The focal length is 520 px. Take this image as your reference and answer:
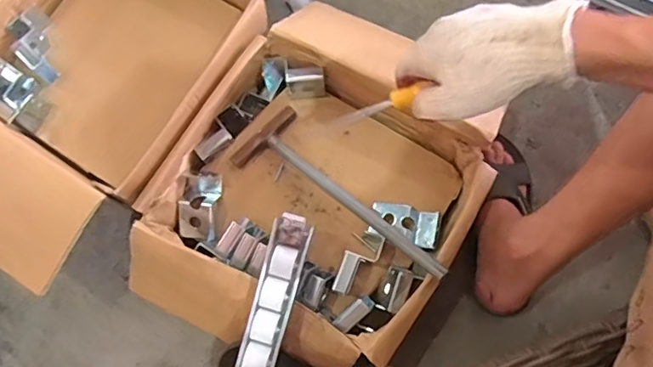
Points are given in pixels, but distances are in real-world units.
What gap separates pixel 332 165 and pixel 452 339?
10.79 inches

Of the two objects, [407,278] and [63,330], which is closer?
[407,278]

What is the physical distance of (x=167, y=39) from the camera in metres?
0.738

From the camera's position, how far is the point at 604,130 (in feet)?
2.451

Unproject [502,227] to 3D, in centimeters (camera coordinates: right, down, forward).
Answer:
(20.7, 5.2, 61.9)

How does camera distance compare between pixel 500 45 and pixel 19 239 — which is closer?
pixel 500 45

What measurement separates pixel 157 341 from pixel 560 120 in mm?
633

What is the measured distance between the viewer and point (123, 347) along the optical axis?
687 mm

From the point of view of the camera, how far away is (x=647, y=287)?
0.458 m

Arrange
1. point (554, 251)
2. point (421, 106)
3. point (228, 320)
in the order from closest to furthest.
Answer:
point (421, 106) → point (554, 251) → point (228, 320)

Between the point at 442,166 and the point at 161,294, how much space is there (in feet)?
1.304

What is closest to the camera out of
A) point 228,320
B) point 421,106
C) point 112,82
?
point 421,106

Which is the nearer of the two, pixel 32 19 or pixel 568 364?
pixel 568 364

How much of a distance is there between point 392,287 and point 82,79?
0.499 metres

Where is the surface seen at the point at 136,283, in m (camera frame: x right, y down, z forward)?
(-0.247, 0.130, 0.681)

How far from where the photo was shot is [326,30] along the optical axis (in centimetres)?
68.5

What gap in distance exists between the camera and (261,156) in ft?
2.260

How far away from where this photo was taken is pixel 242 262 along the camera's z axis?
0.641 m

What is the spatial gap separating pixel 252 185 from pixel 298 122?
10.4cm

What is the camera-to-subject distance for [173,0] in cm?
75.6

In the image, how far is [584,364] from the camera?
0.485m

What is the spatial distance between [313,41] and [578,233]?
0.380 metres

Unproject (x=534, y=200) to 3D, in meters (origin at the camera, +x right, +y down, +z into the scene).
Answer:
(0.284, 0.024, 0.717)
